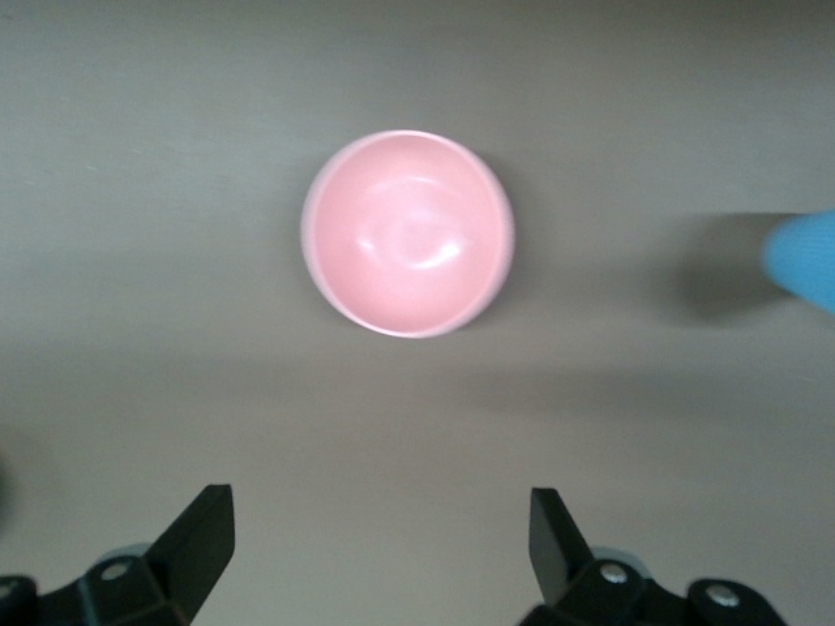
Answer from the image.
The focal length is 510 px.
Does the ray from the fingers go within 40 millimeters of the pink bowl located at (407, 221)?
no
How far does the arm still need to advance before the fingertips are even with the pink bowl, in millimeters? Tell me briefly.
225 millimeters in the pointing direction.
